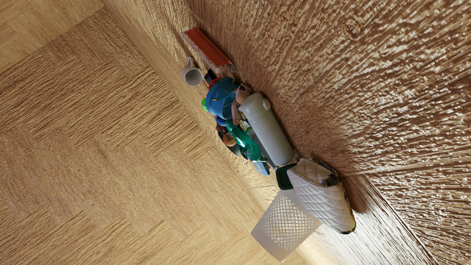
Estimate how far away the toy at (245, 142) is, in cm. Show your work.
Edge pixels: (231, 119), (260, 160)
Real size ≈ 14.4 cm
Size in the image = √((260 − 231)² + (160 − 119)²) = 50 px
Focal length ≈ 340 px
Distance from the camera = focal length × real size ÷ size in the image = 340 × 14.4 ÷ 50 = 97.9 cm
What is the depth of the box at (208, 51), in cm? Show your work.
Edge pixels: (183, 28), (230, 76)
Real size ≈ 17.9 cm
Size in the image = √((230 − 183)² + (76 − 28)²) = 67 px
Distance from the camera = focal length × real size ÷ size in the image = 340 × 17.9 ÷ 67 = 90.8 cm
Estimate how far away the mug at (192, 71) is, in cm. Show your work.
Edge pixels: (187, 58), (201, 81)
Real size ≈ 10.4 cm
Size in the image = √((201 − 187)² + (81 − 58)²) = 27 px
Distance from the camera = focal length × real size ÷ size in the image = 340 × 10.4 ÷ 27 = 131.0 cm
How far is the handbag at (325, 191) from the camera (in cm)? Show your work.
Edge pixels: (304, 158), (340, 233)
Real size ≈ 19.9 cm
Size in the image = √((340 − 304)² + (233 − 158)²) = 83 px
Distance from the camera = focal length × real size ÷ size in the image = 340 × 19.9 ÷ 83 = 81.5 cm
